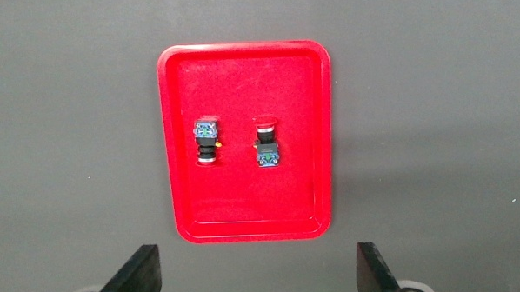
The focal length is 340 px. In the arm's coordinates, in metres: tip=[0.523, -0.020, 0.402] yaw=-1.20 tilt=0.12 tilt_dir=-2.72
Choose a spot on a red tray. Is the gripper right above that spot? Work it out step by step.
Red tray: at (230, 200)
Spot straight below the gripper: (272, 128)
Offset right in the picture ≈ -0.078 m
Offset up in the picture ≈ -0.132 m
Picture right, in the arm's axes = (cos(yaw), sin(yaw)) = (cos(-1.20), sin(-1.20)) = (0.362, -0.932)
Picture up, in the arm's axes = (-sin(yaw), cos(yaw)) = (0.932, 0.362)
Move = offset right × picture right + offset up × picture up = -0.078 × (0.362, -0.932) + (-0.132) × (0.932, 0.362) = (-0.151, 0.025) m
Goal = tip + move = (0.523, -0.020) + (-0.151, 0.025) = (0.372, 0.005) m
Distance to move = √((-0.151)² + 0.025²) = 0.153 m
Lined up (within 0.02 m)? 0.153 ≥ 0.02, so no
